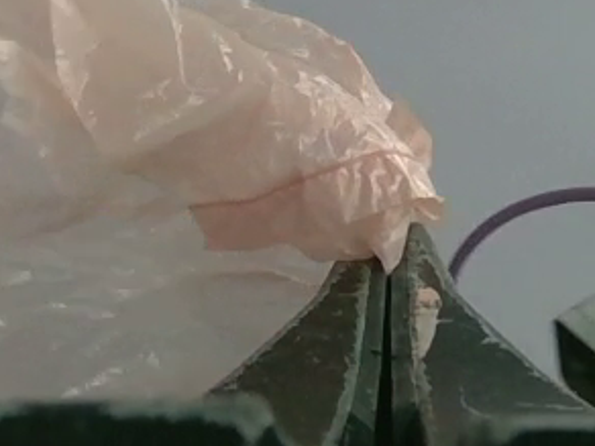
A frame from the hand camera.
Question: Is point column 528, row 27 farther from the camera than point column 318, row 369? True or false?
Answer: true

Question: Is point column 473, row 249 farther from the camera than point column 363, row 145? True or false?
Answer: true

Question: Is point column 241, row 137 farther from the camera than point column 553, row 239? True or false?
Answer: false

